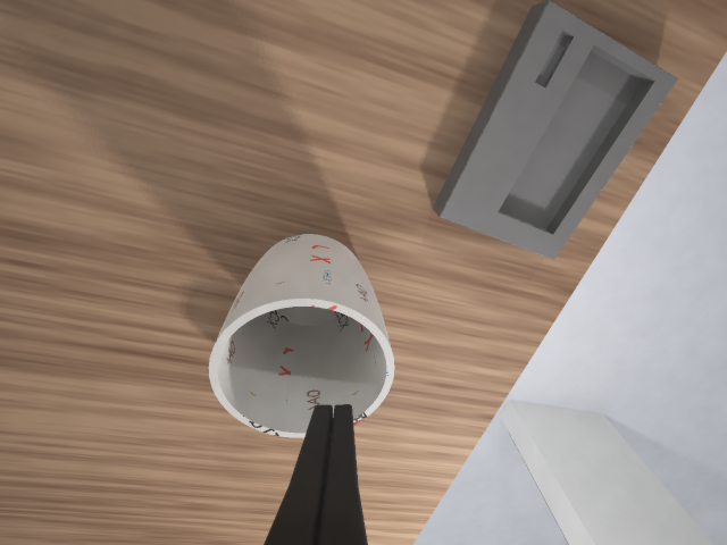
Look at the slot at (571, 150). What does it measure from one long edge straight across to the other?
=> 41 mm
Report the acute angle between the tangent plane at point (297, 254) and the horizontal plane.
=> 86°
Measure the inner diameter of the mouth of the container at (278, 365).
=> 75 mm
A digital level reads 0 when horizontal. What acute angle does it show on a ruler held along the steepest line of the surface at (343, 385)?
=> 89°
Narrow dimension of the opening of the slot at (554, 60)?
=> 7 mm
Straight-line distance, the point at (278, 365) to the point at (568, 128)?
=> 213 mm
